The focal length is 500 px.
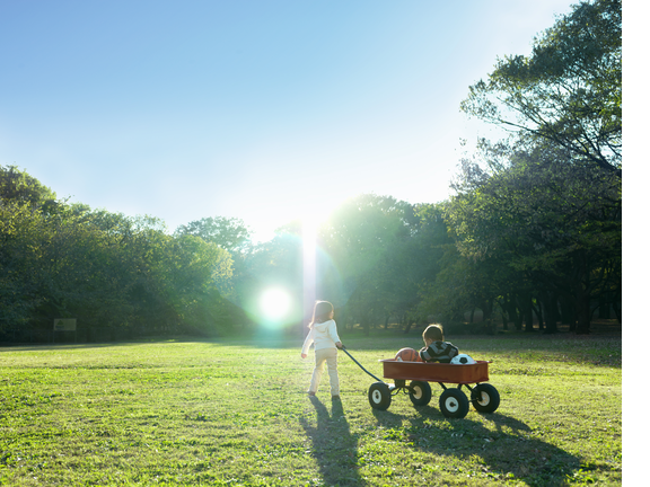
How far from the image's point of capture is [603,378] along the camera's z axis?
473 inches

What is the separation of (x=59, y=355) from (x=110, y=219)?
34476mm

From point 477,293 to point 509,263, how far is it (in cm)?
321

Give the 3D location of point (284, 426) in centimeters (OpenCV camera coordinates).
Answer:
(-51, 234, 641)

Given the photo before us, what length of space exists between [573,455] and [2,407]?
26.0 ft

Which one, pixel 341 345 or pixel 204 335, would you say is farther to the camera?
pixel 204 335

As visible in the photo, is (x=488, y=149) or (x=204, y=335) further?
(x=204, y=335)

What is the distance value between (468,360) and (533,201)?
15.4 metres

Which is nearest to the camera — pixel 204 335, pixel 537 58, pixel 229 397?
pixel 229 397

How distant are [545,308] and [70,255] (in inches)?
1406

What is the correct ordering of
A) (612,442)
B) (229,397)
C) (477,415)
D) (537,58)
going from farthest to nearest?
1. (537,58)
2. (229,397)
3. (477,415)
4. (612,442)

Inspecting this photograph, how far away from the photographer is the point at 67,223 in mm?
39124

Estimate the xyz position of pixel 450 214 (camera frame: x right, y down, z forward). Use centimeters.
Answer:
(686, -157, 2806)

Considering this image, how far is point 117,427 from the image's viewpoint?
632 centimetres

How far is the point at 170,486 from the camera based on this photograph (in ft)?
14.0

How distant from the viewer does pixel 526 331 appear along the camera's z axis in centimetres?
3936

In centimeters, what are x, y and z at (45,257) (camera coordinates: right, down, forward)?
(-1929, 98, 3384)

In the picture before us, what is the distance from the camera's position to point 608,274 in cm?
3293

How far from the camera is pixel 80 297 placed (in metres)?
35.9

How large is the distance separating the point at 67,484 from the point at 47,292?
112 feet

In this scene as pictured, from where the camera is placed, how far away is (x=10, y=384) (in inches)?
398

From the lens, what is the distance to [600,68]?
18.7 metres

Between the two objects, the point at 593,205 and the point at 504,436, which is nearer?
the point at 504,436
